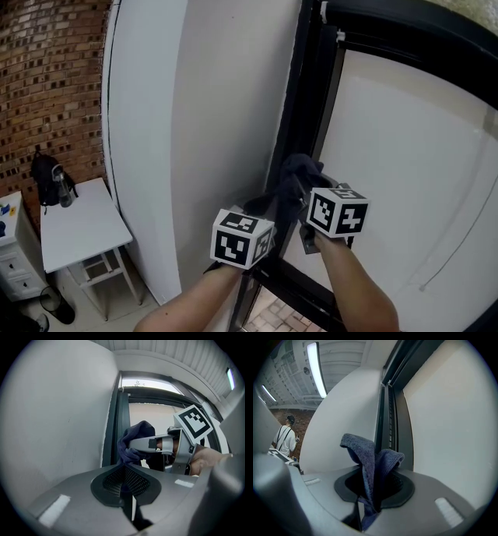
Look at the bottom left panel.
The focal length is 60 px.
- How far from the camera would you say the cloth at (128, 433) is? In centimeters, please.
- I'd estimate 14.0 centimeters.
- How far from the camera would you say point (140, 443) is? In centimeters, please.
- I'd estimate 12.2 centimeters.
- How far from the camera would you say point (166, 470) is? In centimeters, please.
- I'd estimate 9.0 centimeters.
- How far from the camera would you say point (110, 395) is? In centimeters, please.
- I'd estimate 28.9 centimeters.
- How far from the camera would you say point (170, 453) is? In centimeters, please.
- I'd estimate 8.9 centimeters.
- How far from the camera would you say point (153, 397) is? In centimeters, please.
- I'd estimate 31.4 centimeters.
